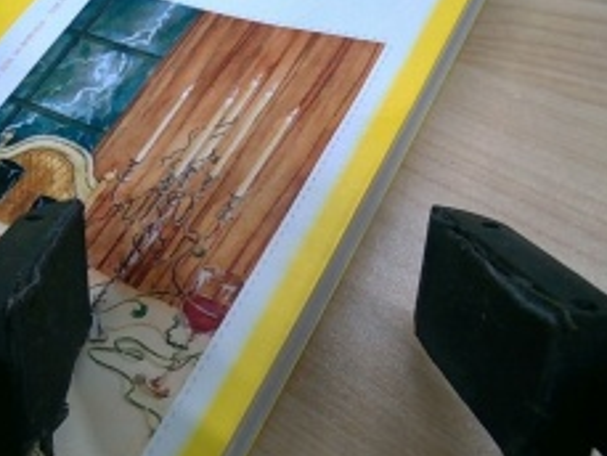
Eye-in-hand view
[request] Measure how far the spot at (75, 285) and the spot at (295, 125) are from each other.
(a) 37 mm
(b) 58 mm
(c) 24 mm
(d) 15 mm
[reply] b
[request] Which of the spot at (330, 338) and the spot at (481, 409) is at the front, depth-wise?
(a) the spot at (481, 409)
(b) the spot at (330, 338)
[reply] a
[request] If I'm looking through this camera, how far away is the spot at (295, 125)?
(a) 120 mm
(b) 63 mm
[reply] a
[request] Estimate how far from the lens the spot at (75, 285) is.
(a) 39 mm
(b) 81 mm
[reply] b
